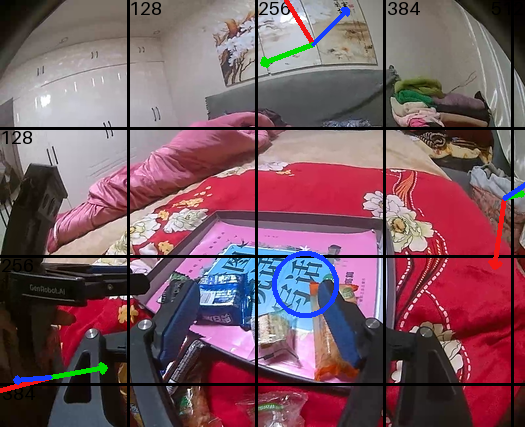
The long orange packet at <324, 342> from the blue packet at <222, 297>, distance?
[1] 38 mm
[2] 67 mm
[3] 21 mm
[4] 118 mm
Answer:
4
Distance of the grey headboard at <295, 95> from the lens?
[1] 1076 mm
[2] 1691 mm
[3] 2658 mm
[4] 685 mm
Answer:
2
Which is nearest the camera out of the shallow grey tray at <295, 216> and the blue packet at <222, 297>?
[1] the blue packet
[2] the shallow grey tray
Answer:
1
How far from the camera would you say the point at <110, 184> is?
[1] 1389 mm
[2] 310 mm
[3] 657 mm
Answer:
3
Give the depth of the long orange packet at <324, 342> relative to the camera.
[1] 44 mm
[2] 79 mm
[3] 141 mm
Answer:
3
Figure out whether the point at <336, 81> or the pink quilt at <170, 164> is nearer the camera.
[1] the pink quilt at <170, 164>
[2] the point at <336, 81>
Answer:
1
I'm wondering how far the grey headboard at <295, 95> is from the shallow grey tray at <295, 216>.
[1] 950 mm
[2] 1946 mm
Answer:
2
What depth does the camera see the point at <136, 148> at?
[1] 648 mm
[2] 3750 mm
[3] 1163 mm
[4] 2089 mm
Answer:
4
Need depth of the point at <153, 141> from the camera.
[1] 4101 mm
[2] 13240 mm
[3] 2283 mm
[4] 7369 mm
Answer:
3
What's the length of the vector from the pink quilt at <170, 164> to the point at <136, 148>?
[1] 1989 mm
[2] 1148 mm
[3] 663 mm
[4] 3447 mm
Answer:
1
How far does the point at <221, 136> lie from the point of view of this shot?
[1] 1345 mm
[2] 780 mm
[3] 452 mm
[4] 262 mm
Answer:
2
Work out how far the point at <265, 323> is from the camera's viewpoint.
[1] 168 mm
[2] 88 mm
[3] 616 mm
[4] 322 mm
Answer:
1
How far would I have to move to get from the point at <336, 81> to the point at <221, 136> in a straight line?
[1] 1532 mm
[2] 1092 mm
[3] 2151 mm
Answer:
1
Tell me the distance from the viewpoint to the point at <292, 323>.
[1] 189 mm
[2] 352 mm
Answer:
1
